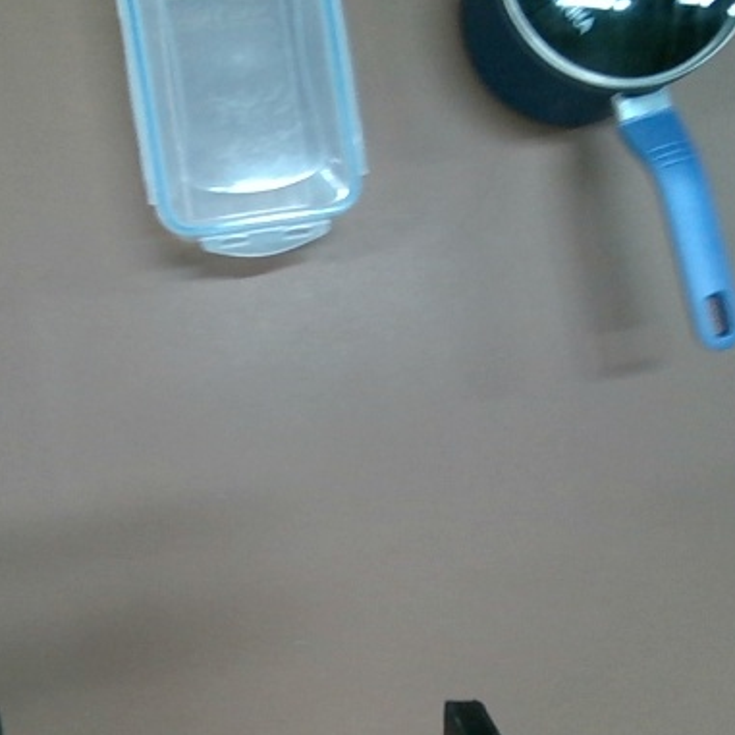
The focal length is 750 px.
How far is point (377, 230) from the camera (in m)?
0.545
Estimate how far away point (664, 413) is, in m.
0.572
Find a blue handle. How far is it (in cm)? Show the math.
Position in the image: (653, 132)
Edge pixels: (642, 97), (733, 344)
Size in pixels = √((733 - 642)² + (344 - 97)²) = 263 px
Real size ≈ 17.0 cm
Depth = focal length × real size / size in pixels = 750 × 17.0 / 263 = 48.5 cm
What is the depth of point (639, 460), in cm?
57.3
